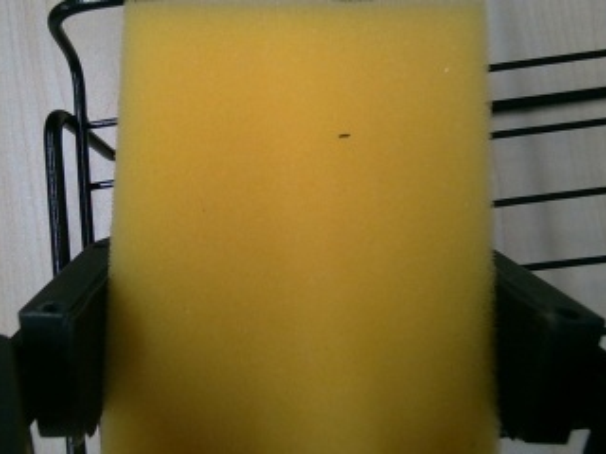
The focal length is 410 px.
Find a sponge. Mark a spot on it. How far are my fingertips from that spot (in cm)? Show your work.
Where the fingertips would meet: pixel (276, 250), depth ≈ 11.2 cm
Sponge: pixel (298, 227), depth ≈ 7.2 cm
Forward = object depth − fingertip depth = 7.2 − 11.2 = -4.0 cm
Right of the fingertips ≈ 0.1 cm
Down from the fingertips ≈ -0.6 cm
Total distance = √(forward² + right² + down²) = √((-4.0)² + 0.1² + (-0.6)²) = 4.0 cm
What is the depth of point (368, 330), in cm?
7.2
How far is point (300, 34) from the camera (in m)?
0.071
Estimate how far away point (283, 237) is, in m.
0.072
